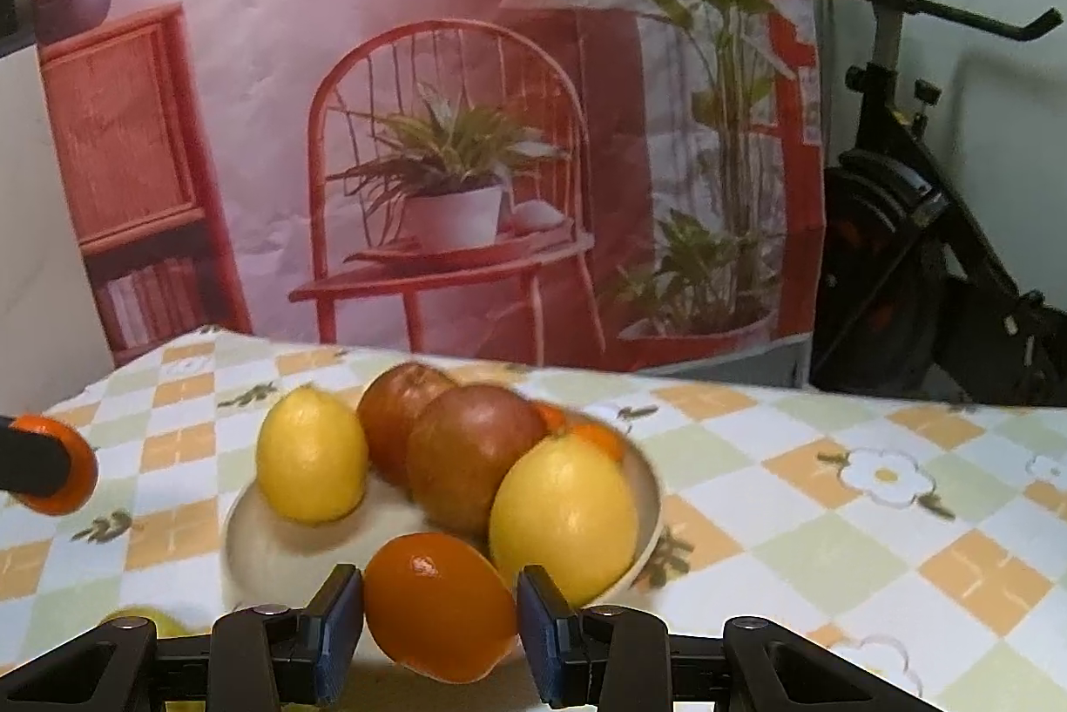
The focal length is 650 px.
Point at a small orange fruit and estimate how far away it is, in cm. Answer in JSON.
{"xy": [438, 608], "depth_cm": 13.8}
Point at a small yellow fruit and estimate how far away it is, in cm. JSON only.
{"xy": [313, 450], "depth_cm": 29.6}
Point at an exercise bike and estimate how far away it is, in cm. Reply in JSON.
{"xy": [894, 317], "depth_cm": 102.2}
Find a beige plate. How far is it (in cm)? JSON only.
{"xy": [274, 560], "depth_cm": 29.5}
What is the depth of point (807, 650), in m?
0.077
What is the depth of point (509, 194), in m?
0.913
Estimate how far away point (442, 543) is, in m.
0.149
